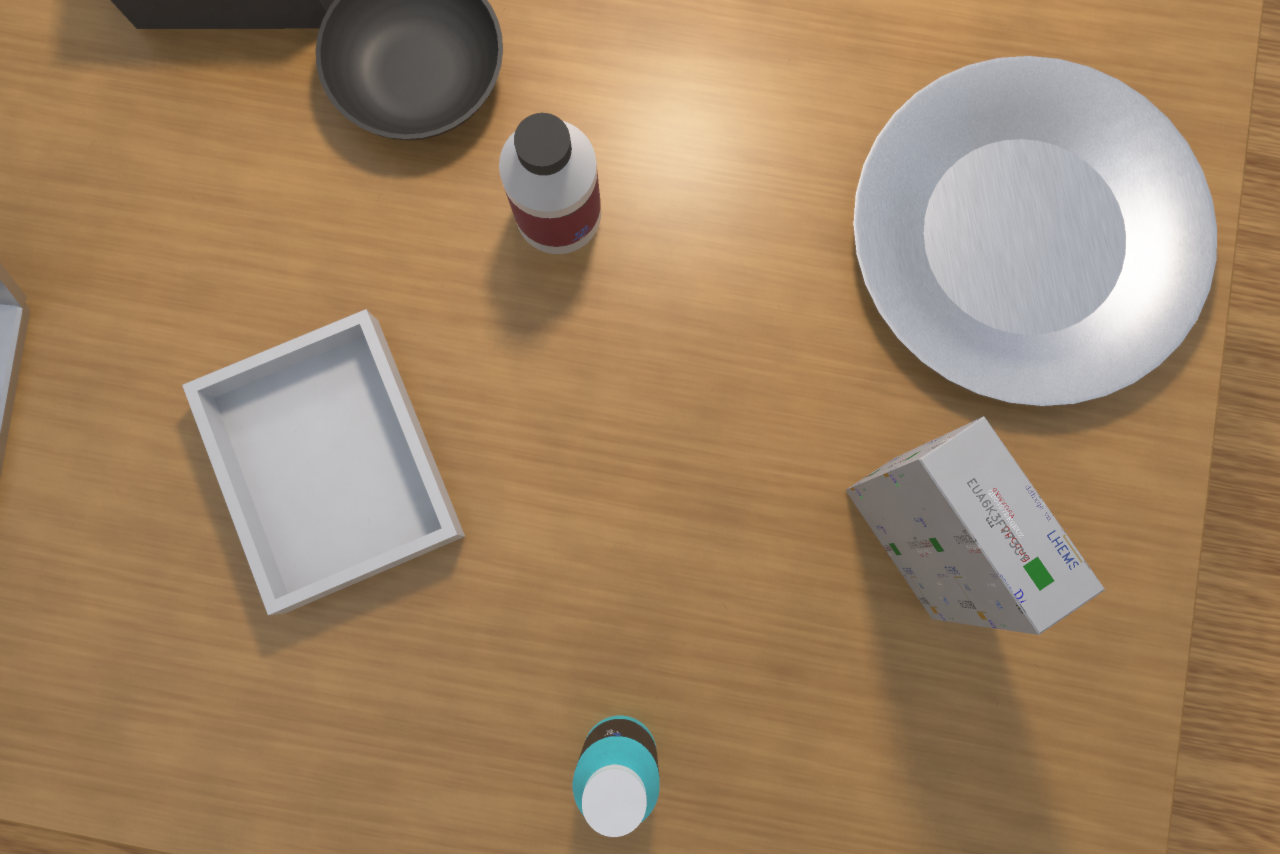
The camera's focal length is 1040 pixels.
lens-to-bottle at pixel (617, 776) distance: 48 cm.
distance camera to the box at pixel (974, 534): 47 cm.
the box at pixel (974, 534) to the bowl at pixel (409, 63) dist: 46 cm.
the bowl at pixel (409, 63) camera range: 67 cm.
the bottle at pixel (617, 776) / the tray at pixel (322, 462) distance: 28 cm.
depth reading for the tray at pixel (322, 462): 64 cm.
